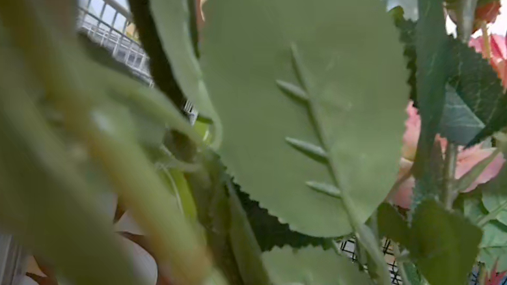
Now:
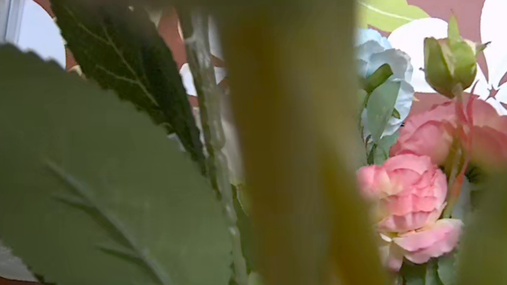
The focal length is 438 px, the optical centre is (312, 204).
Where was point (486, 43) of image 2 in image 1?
out of view
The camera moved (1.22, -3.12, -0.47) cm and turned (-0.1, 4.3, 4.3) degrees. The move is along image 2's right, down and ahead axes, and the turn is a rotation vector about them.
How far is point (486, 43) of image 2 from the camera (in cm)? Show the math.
Match in image 1: out of view, so can't triangulate
Depth by eye ~ 43.5 cm
